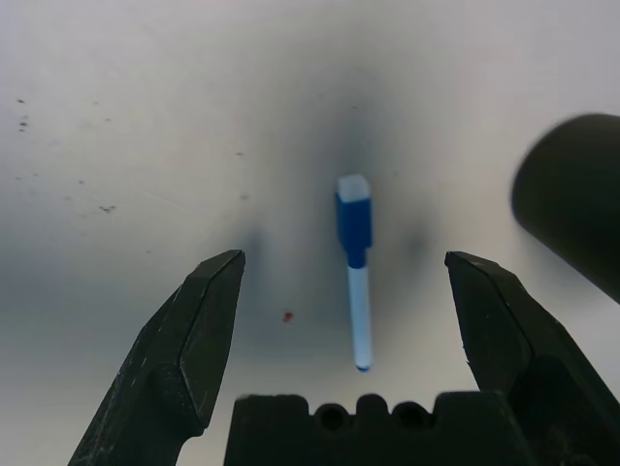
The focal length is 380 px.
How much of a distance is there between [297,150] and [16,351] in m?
0.143

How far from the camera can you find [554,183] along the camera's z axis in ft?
0.492

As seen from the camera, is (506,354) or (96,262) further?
(96,262)

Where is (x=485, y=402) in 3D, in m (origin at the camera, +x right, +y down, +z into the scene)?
(0.029, 0.028, 0.063)

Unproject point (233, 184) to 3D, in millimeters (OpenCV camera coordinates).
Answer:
(-28, -18, 141)

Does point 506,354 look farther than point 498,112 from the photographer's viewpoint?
No

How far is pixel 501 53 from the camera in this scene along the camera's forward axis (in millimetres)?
139

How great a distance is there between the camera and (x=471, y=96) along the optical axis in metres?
0.144

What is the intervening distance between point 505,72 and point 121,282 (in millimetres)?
168

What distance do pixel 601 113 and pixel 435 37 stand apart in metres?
0.087

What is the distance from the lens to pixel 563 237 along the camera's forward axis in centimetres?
15.3

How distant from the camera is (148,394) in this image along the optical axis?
0.234ft

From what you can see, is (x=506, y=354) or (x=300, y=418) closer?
(x=300, y=418)

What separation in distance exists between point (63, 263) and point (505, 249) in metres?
0.193

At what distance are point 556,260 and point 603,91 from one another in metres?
0.084

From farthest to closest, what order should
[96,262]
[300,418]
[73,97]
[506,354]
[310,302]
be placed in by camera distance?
[310,302] → [96,262] → [73,97] → [506,354] → [300,418]

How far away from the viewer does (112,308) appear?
15.5cm

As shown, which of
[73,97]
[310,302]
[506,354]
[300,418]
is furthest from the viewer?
[310,302]

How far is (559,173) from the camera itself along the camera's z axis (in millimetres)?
148

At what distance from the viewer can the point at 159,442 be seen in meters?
0.074

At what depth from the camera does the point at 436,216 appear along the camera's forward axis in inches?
6.61

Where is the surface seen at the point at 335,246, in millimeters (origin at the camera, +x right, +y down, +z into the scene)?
(11, 5, 164)

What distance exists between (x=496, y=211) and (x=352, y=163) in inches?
2.94
